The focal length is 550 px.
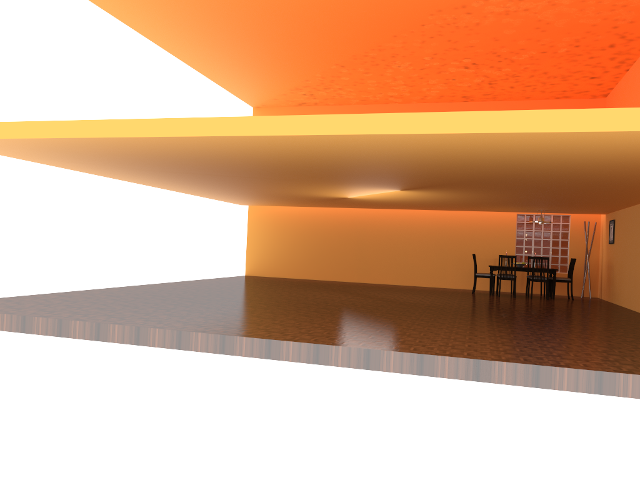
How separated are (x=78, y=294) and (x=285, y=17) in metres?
4.96

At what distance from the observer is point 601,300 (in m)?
10.9

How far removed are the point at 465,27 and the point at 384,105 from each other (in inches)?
182

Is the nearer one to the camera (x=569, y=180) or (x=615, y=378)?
(x=615, y=378)

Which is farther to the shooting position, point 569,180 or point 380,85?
point 380,85

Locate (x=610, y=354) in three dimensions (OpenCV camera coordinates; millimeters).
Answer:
(2441, 964, 4660)

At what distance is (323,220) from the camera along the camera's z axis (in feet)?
43.5

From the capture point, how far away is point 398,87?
38.0 feet

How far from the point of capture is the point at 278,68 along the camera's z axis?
35.0ft

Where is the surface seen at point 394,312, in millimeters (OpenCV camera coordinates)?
(960, 928, 7126)

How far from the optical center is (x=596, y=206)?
9.61 m

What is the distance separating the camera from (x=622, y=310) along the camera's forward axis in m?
8.80

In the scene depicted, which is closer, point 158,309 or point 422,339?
point 422,339

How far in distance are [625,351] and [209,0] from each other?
6767 mm

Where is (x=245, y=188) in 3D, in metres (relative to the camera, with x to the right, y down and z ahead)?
(-1.25, -0.86, 9.26)

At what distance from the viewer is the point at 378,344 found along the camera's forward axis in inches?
182

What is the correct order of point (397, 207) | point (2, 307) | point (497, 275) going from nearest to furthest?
point (2, 307)
point (497, 275)
point (397, 207)

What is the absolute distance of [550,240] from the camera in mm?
11882

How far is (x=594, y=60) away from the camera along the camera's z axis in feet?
31.0

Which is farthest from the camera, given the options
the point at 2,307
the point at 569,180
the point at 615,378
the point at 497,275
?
the point at 497,275

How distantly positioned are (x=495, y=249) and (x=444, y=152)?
7629 mm

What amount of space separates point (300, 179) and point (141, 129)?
2.93 m

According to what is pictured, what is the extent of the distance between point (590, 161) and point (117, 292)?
6.31 metres
